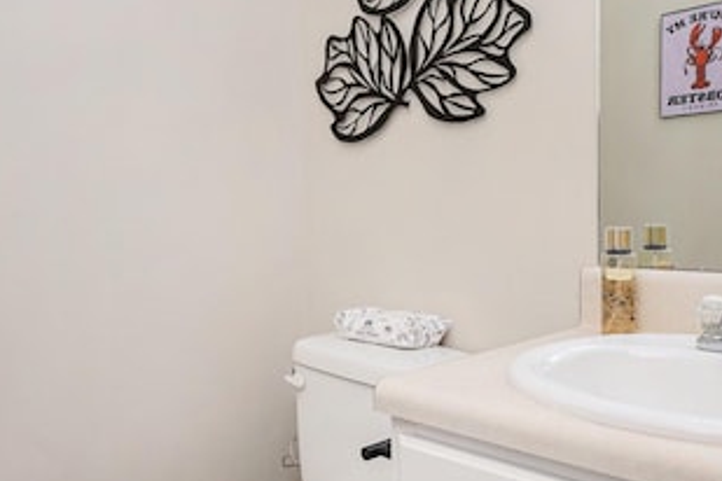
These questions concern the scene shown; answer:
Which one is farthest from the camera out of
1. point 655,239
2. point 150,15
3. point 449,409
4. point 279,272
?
point 279,272

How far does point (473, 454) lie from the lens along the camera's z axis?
33.2 inches

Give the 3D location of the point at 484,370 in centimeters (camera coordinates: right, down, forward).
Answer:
(17, 19, 100)

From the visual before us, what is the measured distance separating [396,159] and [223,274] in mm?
497

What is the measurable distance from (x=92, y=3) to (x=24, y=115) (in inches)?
11.4

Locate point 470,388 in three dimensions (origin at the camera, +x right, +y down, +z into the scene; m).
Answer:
(0.14, 0.19, 0.90)

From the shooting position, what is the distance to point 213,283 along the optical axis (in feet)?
5.28

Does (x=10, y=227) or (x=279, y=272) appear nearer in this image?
(x=10, y=227)

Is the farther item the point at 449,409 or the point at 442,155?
the point at 442,155

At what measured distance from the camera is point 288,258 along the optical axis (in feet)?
5.86

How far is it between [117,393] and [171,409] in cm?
14

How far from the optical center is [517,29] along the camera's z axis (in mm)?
1374

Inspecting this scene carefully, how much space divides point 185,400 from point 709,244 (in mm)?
1113

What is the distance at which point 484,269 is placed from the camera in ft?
4.76

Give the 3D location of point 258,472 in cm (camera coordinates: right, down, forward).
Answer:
(-27, 60, 170)

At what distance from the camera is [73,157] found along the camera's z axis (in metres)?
1.37

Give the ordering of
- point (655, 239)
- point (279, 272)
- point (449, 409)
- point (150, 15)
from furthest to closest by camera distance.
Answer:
point (279, 272) → point (150, 15) → point (655, 239) → point (449, 409)

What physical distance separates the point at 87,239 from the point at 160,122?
317mm

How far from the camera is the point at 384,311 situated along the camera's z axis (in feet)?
5.13

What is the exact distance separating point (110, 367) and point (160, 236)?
0.31 m

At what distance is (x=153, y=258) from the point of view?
1491mm

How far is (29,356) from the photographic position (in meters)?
1.30

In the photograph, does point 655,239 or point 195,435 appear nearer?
point 655,239
